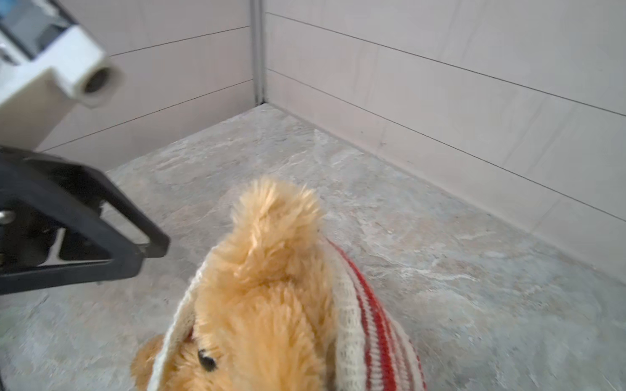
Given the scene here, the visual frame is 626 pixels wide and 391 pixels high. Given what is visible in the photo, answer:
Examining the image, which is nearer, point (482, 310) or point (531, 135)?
point (482, 310)

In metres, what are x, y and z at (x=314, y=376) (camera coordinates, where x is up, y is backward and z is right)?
(-0.044, -0.069, 0.000)

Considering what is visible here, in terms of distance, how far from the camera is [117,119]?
0.619m

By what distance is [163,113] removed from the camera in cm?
69.4

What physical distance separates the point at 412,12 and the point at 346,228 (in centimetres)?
37.8

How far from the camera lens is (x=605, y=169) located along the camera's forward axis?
47.5 centimetres

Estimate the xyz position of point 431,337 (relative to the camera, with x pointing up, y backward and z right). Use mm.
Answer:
(-180, -376, 158)

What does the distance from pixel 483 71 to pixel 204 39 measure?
592mm

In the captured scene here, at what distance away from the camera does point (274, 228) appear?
8.9 cm

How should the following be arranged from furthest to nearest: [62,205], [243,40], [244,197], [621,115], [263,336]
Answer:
[243,40] > [621,115] > [62,205] > [244,197] > [263,336]

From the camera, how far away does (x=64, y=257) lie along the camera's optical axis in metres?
0.146

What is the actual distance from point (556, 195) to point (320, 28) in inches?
21.70

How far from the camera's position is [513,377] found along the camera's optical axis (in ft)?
1.149

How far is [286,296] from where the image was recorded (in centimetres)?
8.2

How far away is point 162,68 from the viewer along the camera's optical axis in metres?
0.658

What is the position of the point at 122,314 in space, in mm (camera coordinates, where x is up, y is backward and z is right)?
(-153, -349, -263)

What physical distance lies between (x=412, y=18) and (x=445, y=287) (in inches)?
17.43

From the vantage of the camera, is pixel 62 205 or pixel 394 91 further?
pixel 394 91

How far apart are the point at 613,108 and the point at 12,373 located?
0.839 meters

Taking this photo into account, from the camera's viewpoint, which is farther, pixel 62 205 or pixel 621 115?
pixel 621 115

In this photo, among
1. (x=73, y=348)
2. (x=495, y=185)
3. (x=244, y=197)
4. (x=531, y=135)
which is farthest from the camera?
(x=495, y=185)

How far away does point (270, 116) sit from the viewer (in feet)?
2.608

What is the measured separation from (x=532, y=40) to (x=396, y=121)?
0.233 meters
